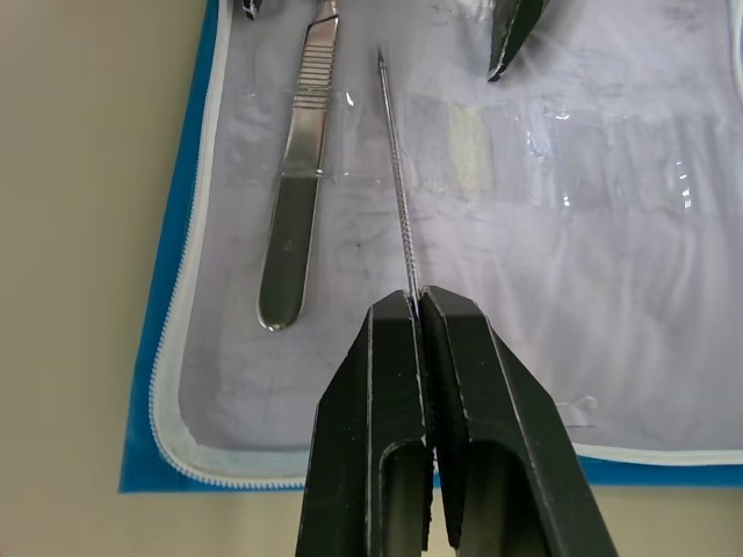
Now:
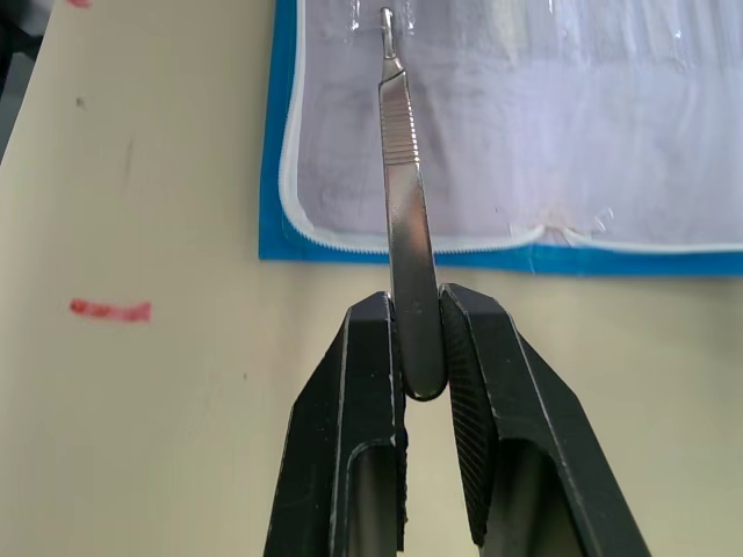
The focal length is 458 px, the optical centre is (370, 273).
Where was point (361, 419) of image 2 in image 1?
on the gripper
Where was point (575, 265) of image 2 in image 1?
hidden
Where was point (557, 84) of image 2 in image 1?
[528, 235]
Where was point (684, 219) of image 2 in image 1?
[686, 411]
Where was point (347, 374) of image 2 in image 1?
on the gripper
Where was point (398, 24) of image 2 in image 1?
[333, 161]
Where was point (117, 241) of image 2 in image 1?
out of view
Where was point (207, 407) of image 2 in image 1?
out of view
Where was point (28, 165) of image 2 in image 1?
out of view
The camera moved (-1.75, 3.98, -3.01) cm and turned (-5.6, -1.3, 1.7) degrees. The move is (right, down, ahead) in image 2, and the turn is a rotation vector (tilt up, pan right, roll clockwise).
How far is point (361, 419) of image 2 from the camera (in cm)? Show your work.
Match in image 1: it moves with the camera, so can't triangulate
Depth by eye ~ 6.1 cm
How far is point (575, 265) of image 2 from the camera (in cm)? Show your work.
Match in image 1: hidden, so can't triangulate
Depth by eye ~ 14.8 cm
